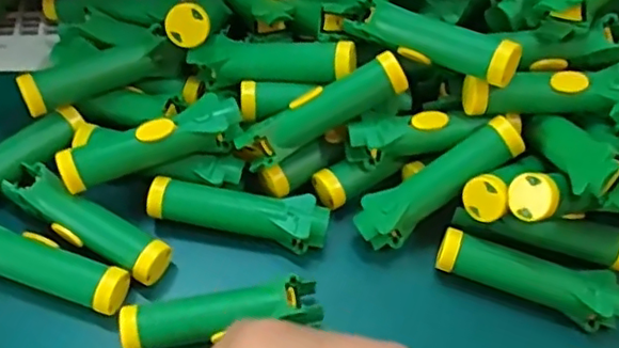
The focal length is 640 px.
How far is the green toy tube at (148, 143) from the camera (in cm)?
28.5
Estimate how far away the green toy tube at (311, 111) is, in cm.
28.8
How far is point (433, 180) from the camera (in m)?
0.27
